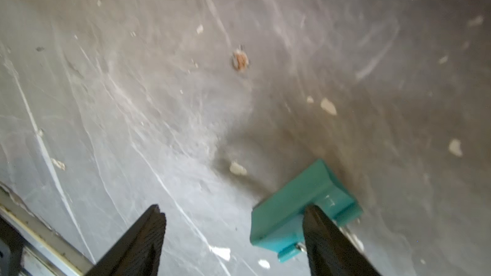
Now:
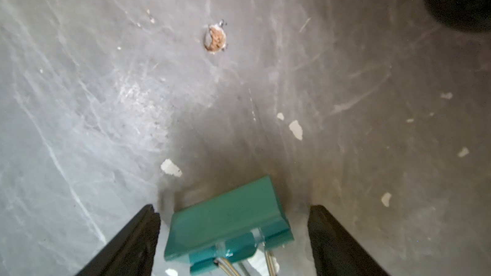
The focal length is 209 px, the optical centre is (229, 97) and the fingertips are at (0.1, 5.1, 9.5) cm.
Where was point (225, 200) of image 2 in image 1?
[287, 185]
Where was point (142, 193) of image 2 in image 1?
[222, 195]
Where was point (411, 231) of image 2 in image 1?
out of view
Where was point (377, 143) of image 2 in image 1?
[416, 93]
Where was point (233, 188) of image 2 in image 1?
[294, 175]
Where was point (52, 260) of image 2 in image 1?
[176, 263]
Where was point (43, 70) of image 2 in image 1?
[143, 123]
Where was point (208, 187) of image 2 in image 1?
[272, 178]
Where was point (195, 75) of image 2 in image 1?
[234, 91]
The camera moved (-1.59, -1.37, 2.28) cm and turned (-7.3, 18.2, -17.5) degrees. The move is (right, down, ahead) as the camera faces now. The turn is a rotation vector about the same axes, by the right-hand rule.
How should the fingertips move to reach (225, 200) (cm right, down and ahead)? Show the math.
In image 1: (287, 185)
Lens distortion: small
With the camera's turn undone = (287, 185) rotated by (7.3, -18.2, 17.5) degrees = (196, 157)
Disparity in y = 157 - 200 = -43 px
Pixels from centre = 157 - 97 = 60 px
Depth = (focal length * move down - pixels from centre * move ahead) / disparity = (209 * (-1.37) - 60 * 2.28) / (-43) = (-286.33 - 136.8) / (-43) = -423.13 / (-43) = 9.8 cm
Right of the camera: about -0.2 cm
Down from the camera: about 4.5 cm
Offset = (right, down, depth) - fingertips = (-0.2, 4.5, 9.8) - (0.1, 5.1, 9.5) = (-0.3, -0.6, 0.3) cm
Between the fingers? maybe
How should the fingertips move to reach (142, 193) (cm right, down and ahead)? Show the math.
In image 1: (222, 195)
Lens distortion: small
With the camera's turn undone = (222, 195) rotated by (7.3, -18.2, 17.5) degrees = (128, 154)
Disparity in y = 154 - 193 = -39 px
Pixels from centre = 154 - 97 = 57 px
Depth = (focal length * move down - pixels from centre * move ahead) / disparity = (209 * (-1.37) - 57 * 2.28) / (-39) = (-286.33 - 129.96) / (-39) = -416.29 / (-39) = 10.7 cm
Right of the camera: about -4.5 cm
Down from the camera: about 4.6 cm
Offset = (right, down, depth) - fingertips = (-4.5, 4.6, 10.7) - (0.1, 5.1, 9.5) = (-4.6, -0.5, 1.2) cm
Between the fingers? maybe
